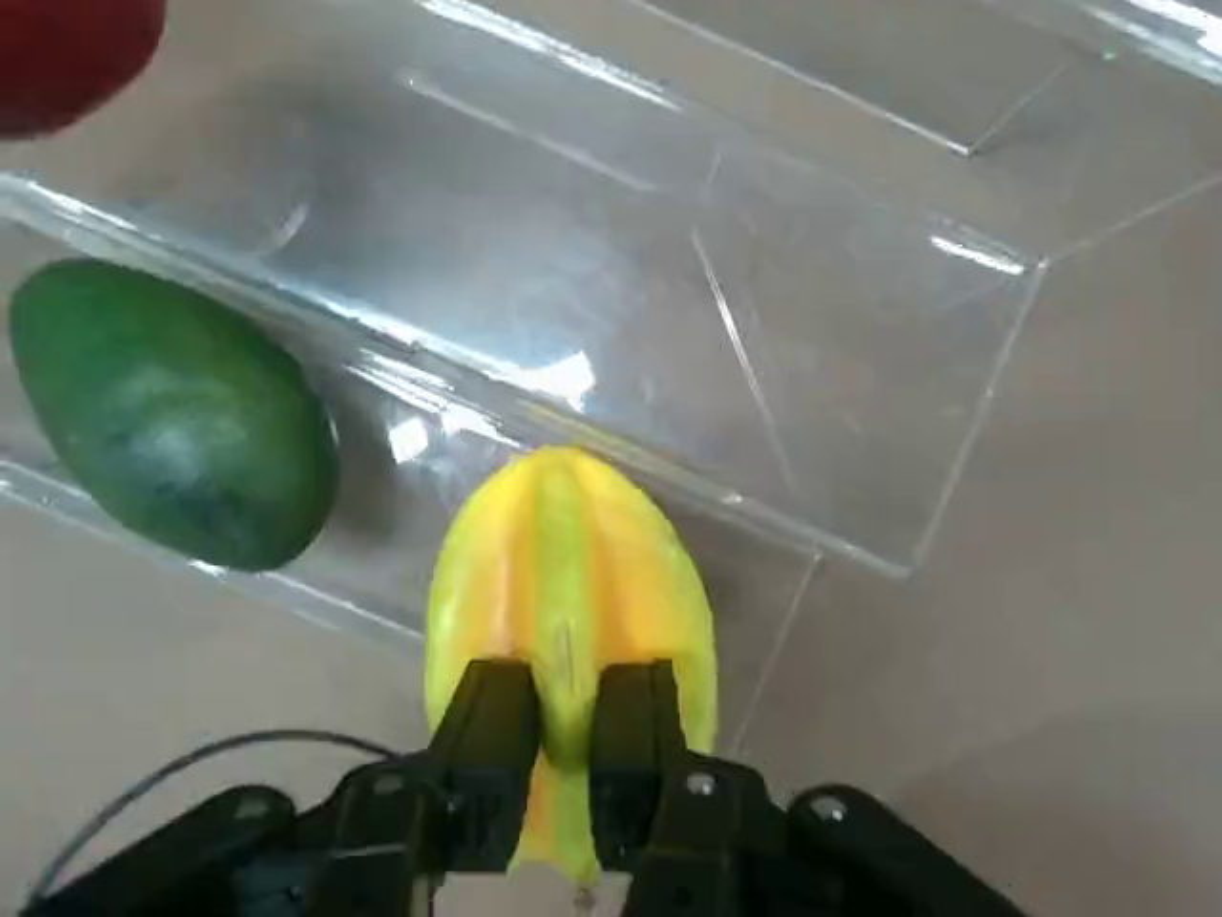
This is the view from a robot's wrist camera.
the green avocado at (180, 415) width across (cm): 5.7
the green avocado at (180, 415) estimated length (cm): 8.5
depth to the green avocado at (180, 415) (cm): 16.6
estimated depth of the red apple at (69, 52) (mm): 124
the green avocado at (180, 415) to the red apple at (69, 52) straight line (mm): 72
